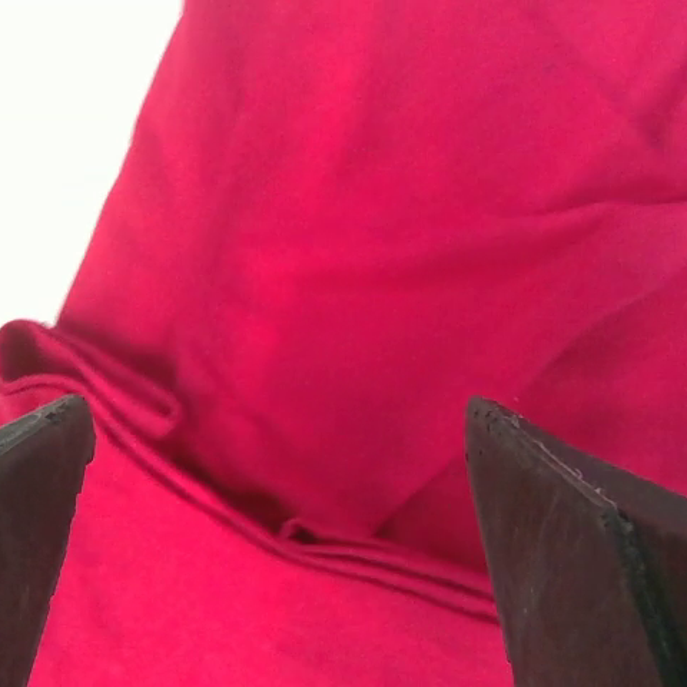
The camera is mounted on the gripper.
[request] how much further forward from the fingertips to the red cloth at 548,206
(Unit: cm) Tell me briefly.
[reply] Estimated 7.1 cm.
[request] Is the red cloth at 548,206 on the left or right of the gripper as seen in the photo? Tell me briefly.
[reply] Pretty sure it's right.
